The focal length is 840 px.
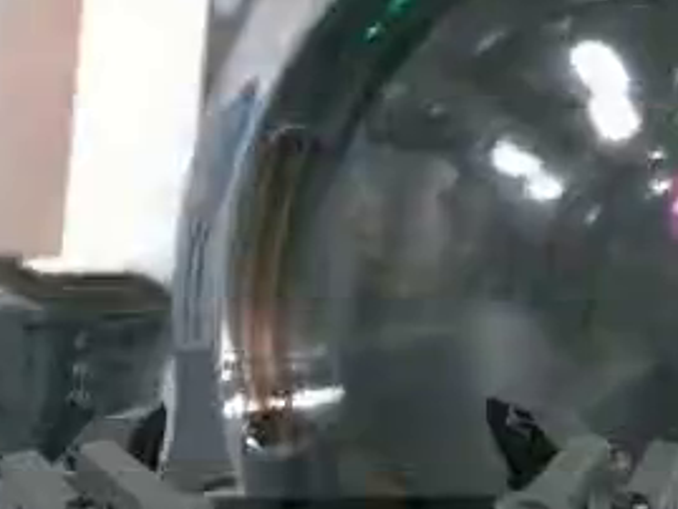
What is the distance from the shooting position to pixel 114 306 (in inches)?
65.26

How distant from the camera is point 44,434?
5.335 ft

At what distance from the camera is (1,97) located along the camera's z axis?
129.42 inches

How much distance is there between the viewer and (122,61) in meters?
2.242

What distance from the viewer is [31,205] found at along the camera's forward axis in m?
3.411
